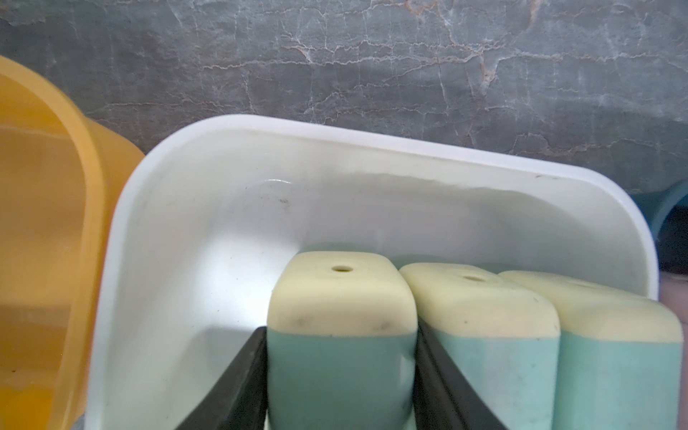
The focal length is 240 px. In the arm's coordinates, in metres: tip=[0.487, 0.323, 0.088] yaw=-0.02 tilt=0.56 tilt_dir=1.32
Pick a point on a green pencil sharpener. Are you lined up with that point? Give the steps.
Green pencil sharpener: pixel (340, 354)
Going straight down, the gripper lands at: (340, 345)
Error right in the picture ≈ -0.002 m
Error up in the picture ≈ 0.005 m (measured parallel to the ground, though from here the point appears below the landing spot)
Picture right, in the arm's axes = (cos(yaw), sin(yaw)) = (cos(-0.02), sin(-0.02)) = (1.000, -0.020)
Picture up, in the arm's axes = (-sin(yaw), cos(yaw)) = (0.020, 1.000)
Move = error right × picture right + error up × picture up = -0.002 × (1.000, -0.020) + 0.005 × (0.020, 1.000) = (-0.002, 0.005) m
Target = tip + move = (0.487, 0.323) + (-0.002, 0.005) = (0.485, 0.328) m
Distance to move = √((-0.002)² + 0.005²) = 0.005 m
Lined up (within 0.02 m)? 0.005 < 0.02, so yes
